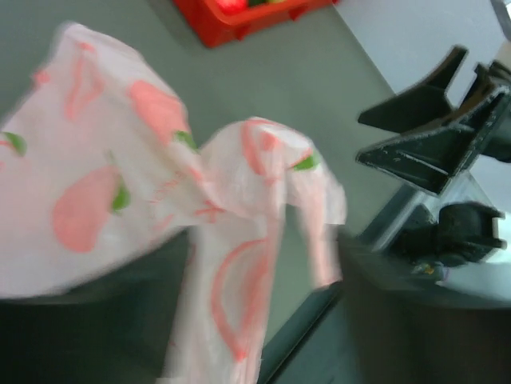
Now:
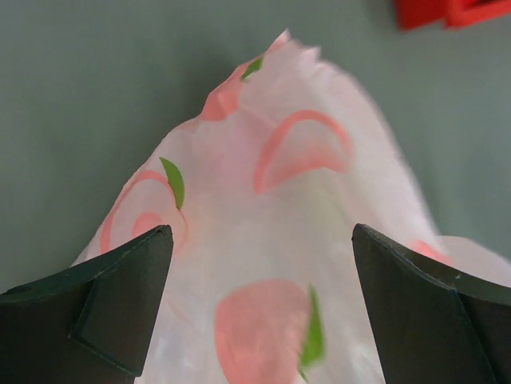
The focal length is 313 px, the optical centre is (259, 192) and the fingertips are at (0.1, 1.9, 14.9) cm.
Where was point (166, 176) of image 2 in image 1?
[10, 140]
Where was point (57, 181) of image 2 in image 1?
out of view
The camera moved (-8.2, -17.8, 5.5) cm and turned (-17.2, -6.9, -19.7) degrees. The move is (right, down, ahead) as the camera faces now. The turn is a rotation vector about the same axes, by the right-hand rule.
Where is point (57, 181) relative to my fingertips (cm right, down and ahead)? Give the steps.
In image 1: out of view, so can't triangulate
Estimated depth ≈ 24.7 cm
Right of the camera ≈ -16.1 cm
Down from the camera ≈ -0.9 cm
From the fingertips = (right, down, depth) - fingertips = (-16.1, -0.9, 24.7) - (0.1, 1.9, 14.9) = (-16.2, -2.8, 9.8) cm
Between the fingers? no
